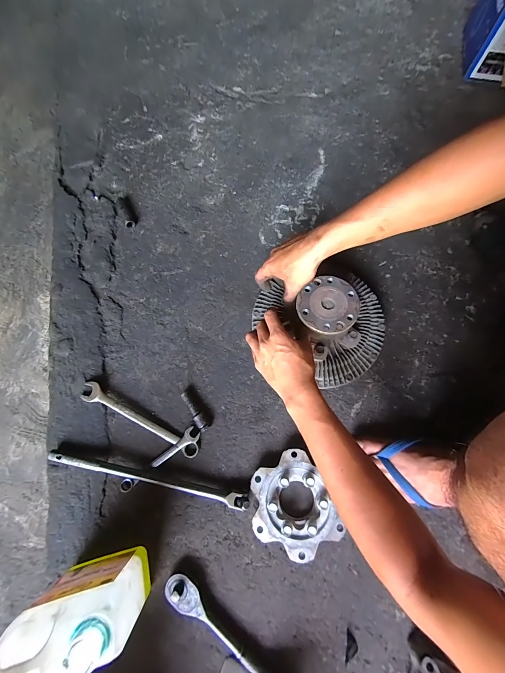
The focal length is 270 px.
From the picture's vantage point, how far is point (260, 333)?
1.342 ft

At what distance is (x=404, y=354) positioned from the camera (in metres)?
0.524

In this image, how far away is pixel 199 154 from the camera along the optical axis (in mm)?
673

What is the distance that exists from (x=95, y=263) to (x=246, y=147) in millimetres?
464

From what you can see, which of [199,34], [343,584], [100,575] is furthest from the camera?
[199,34]

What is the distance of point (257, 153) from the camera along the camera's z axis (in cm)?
67.1

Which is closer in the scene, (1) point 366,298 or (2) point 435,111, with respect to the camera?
(1) point 366,298

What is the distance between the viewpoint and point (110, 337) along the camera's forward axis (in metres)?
0.552

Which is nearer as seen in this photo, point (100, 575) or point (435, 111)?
point (100, 575)

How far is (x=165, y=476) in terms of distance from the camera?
0.465 m

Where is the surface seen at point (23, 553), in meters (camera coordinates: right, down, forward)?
(-0.579, 0.549, 0.678)

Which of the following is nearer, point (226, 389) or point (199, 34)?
point (226, 389)

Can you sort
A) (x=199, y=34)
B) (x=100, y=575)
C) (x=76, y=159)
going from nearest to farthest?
1. (x=100, y=575)
2. (x=76, y=159)
3. (x=199, y=34)

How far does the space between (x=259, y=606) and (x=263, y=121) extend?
1.025m

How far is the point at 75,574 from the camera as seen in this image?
1.297 feet

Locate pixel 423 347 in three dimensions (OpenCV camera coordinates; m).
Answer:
(0.336, 0.023, 0.527)

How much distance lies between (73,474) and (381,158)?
94.4cm

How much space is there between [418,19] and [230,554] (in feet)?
4.649

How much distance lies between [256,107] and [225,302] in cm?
55.8

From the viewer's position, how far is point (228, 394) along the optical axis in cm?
51.6

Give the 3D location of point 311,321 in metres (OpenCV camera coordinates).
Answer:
(0.091, -0.024, 0.417)

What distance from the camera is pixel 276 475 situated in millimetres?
451

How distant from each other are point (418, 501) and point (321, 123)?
858mm
